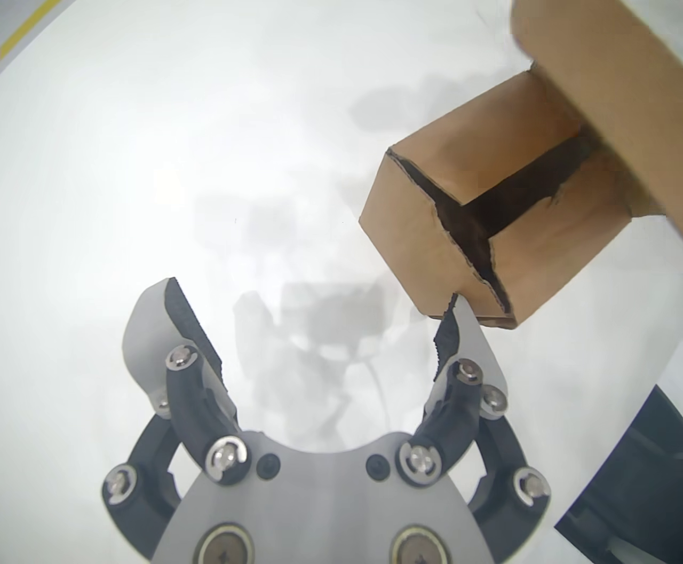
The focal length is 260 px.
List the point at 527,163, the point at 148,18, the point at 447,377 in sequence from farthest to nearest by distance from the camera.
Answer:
the point at 148,18, the point at 527,163, the point at 447,377

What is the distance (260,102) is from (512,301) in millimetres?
202

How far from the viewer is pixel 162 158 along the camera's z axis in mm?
177

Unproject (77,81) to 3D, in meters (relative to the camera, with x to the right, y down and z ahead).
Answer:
(-0.199, -0.162, 0.180)

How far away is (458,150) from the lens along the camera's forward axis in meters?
0.101

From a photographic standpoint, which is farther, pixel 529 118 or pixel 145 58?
pixel 145 58

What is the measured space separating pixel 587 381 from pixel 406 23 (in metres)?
0.301

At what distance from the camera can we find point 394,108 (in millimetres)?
183

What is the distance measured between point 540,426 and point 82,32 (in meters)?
0.471

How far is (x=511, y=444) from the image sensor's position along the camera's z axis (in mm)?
68

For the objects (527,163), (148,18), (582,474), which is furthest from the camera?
(148,18)

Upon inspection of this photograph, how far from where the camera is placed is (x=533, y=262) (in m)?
0.099

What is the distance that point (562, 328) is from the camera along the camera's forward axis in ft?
0.562

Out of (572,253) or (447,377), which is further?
(572,253)

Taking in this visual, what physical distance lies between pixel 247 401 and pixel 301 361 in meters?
0.043

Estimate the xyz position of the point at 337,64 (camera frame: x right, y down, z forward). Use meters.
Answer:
(0.008, -0.166, 0.185)

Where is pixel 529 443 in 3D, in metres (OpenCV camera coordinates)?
(0.138, 0.107, 0.165)

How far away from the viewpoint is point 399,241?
0.459ft

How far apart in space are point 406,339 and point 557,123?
0.132m

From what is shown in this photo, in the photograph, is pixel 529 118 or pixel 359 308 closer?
pixel 529 118

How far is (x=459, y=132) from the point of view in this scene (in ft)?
0.337

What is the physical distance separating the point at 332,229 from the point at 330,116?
84mm

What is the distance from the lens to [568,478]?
0.537 ft
